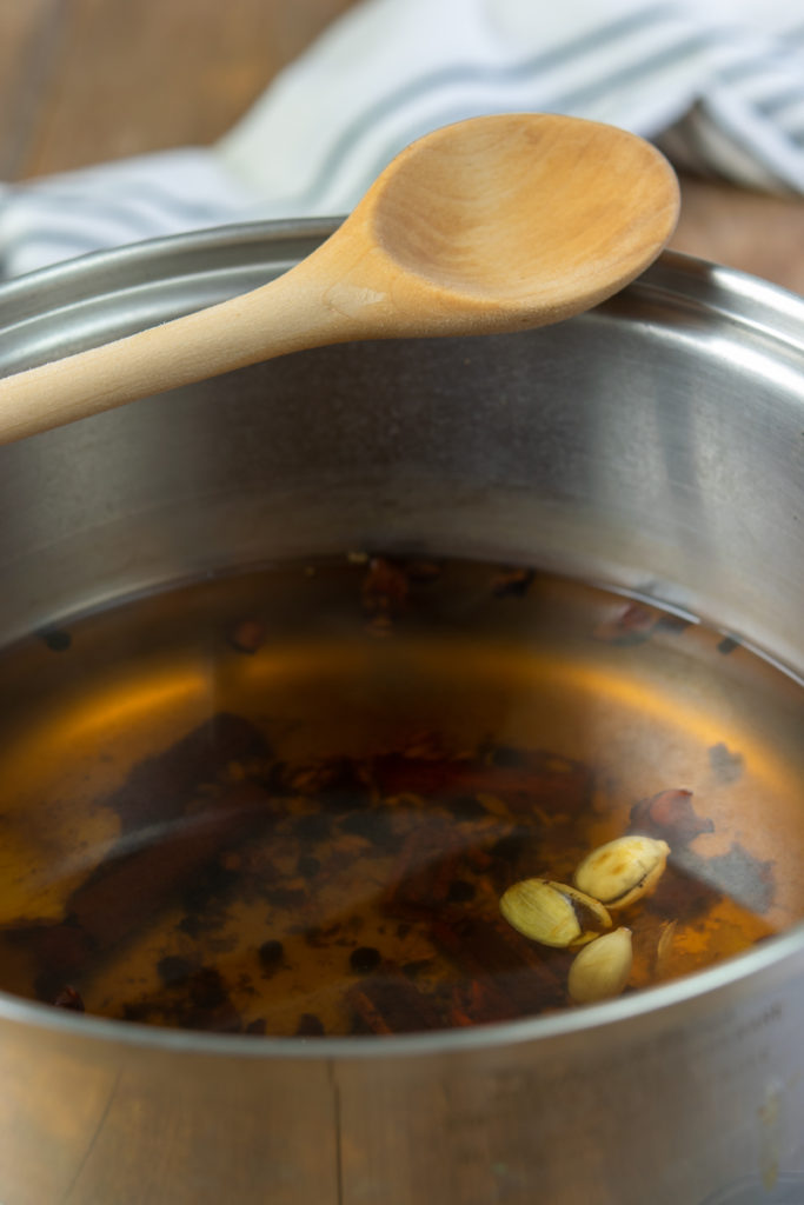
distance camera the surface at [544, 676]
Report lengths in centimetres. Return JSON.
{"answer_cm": 44.3}

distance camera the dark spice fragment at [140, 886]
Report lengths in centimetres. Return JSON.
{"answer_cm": 40.1}

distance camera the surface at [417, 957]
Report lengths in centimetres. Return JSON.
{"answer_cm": 38.0}

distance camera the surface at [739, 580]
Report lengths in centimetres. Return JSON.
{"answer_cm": 44.7}

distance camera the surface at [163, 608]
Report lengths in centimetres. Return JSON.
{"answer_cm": 46.6}

